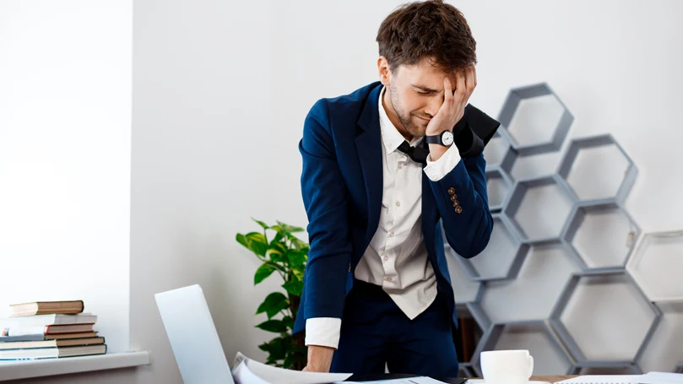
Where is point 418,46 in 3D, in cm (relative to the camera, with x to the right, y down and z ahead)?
(17, -32, 137)

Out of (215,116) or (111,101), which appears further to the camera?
(215,116)

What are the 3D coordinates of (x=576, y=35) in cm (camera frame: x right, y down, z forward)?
(92, -61, 243)

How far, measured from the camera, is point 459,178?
1362mm

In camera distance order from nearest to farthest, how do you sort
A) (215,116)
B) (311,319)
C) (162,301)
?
(162,301)
(311,319)
(215,116)

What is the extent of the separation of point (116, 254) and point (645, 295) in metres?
1.79

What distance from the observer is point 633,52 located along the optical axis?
2.31 meters

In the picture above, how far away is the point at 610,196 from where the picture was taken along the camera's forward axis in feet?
7.51

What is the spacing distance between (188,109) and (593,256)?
1.66m

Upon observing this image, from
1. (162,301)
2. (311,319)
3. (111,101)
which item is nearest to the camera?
(162,301)

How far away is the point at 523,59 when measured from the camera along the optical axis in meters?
2.53

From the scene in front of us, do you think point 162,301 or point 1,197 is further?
point 1,197

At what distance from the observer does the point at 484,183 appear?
1.54m

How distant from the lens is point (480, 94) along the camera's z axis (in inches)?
103

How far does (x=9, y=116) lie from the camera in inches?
94.3

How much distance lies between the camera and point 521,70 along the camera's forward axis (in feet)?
8.30

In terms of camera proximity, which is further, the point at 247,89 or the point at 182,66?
the point at 247,89

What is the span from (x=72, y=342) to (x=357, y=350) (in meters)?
0.97

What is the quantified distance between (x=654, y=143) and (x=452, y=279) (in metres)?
0.92

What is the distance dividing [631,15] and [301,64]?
1488 millimetres

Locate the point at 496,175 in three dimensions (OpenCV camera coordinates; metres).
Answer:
(0.61, -0.06, 2.43)

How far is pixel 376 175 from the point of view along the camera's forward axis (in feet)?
4.77

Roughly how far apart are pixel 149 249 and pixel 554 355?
155 cm
